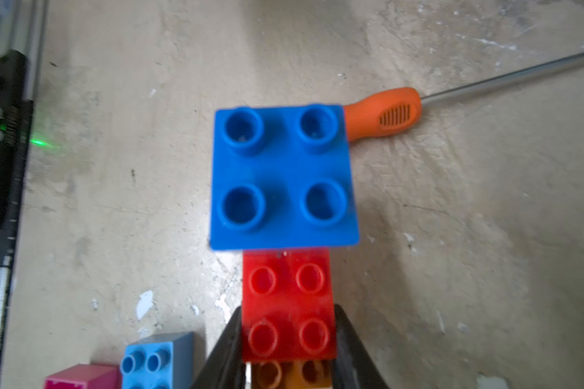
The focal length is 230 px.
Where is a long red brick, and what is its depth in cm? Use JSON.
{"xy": [287, 303], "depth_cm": 7.6}
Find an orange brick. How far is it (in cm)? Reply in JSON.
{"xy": [289, 376], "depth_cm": 7.6}
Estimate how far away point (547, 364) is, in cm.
10.6
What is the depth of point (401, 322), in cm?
12.2
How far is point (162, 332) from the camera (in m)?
0.151
